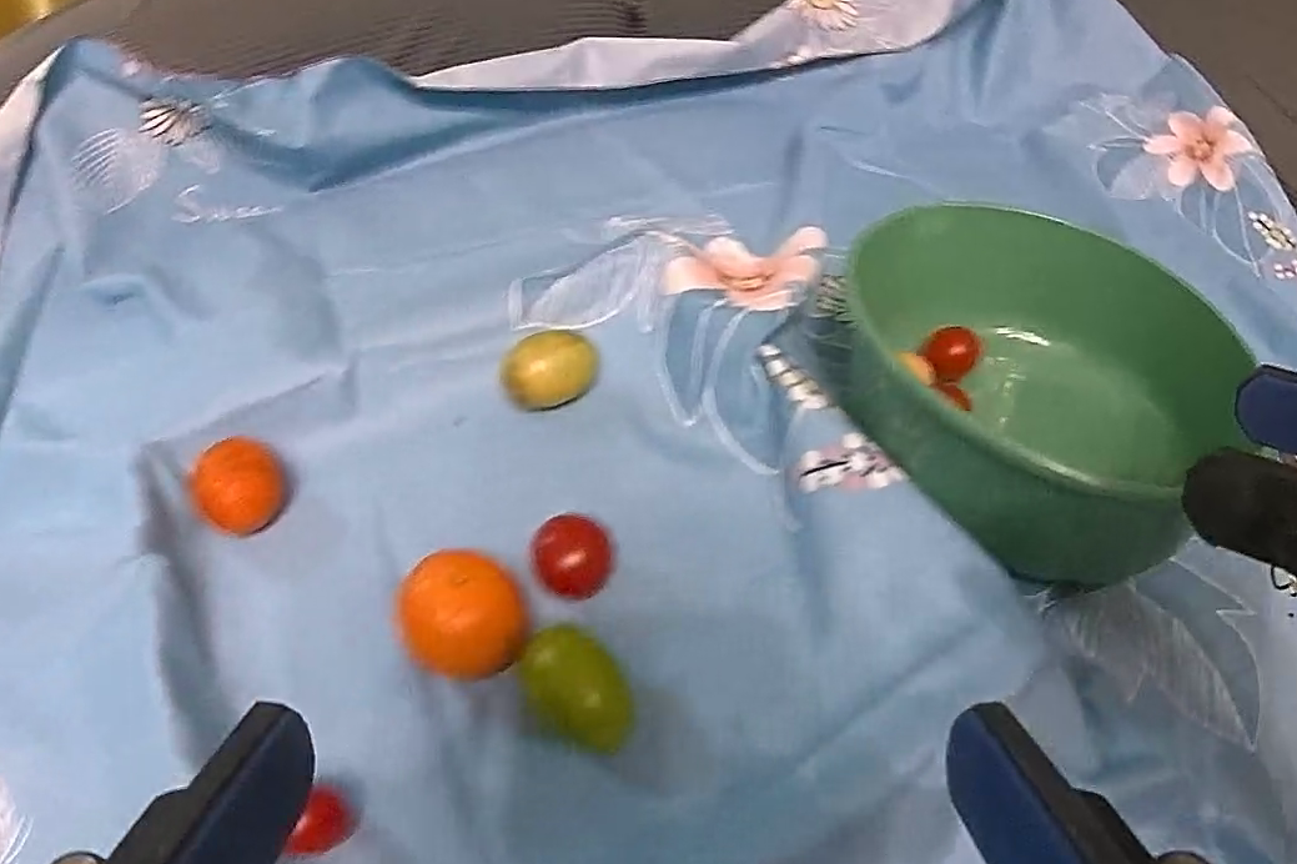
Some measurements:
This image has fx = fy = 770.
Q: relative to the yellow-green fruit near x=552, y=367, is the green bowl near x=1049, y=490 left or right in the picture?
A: right
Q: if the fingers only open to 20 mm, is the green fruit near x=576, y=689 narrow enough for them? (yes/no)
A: no
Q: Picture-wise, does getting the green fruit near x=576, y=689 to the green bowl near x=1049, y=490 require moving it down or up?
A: up
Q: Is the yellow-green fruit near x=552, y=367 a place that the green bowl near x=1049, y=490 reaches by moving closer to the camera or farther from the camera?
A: farther
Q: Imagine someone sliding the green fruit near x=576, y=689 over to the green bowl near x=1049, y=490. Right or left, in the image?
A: right
